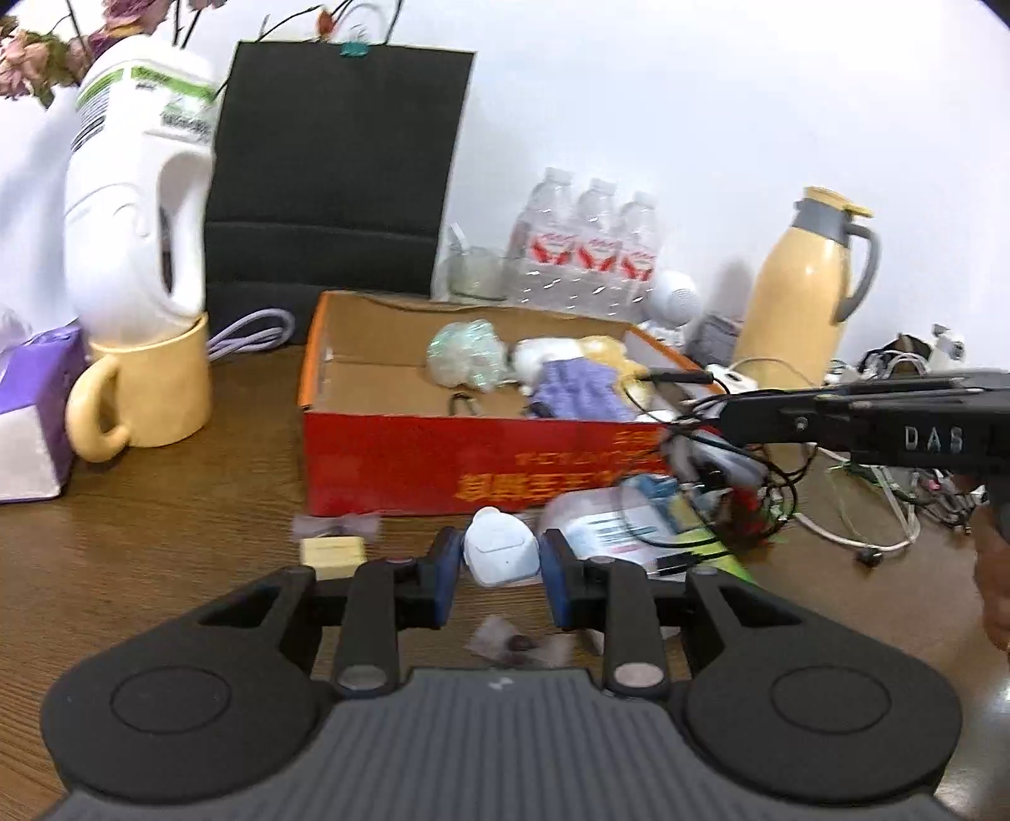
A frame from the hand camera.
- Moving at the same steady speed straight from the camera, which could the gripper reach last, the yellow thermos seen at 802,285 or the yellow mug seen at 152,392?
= the yellow thermos
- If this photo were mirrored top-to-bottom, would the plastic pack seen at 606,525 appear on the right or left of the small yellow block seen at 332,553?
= right
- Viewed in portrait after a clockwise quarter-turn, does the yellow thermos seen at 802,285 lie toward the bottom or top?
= bottom
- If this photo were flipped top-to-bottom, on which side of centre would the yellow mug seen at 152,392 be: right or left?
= left
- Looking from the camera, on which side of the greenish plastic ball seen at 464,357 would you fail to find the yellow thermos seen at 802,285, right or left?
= left
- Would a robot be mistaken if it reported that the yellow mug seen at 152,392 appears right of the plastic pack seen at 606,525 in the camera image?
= yes
